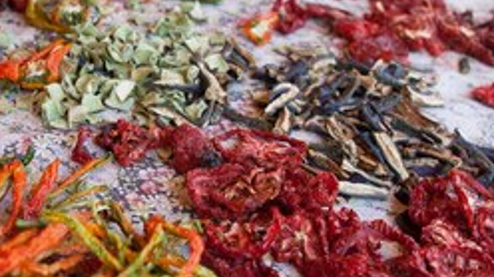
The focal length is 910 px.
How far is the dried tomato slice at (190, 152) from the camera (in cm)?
50.2
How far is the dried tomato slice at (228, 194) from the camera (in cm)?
47.7
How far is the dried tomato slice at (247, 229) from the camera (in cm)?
45.2
